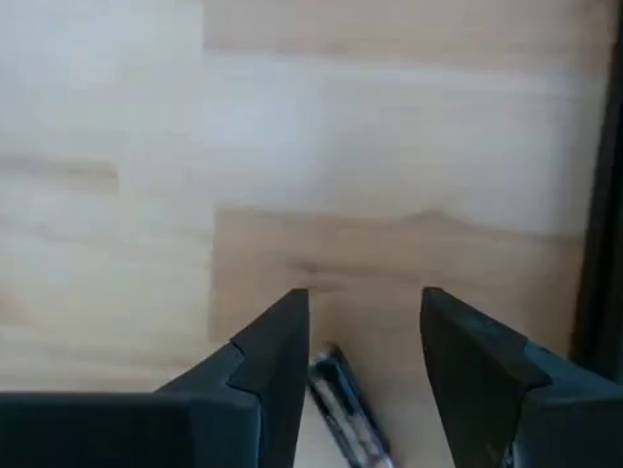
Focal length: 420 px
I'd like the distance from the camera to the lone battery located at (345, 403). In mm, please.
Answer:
124 millimetres
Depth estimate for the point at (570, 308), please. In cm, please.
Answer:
11.6 centimetres
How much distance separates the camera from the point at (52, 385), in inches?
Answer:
5.4 inches
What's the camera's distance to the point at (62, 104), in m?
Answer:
0.130 metres
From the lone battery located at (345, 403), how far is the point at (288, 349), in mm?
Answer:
56 millimetres
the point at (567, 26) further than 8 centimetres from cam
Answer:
Yes
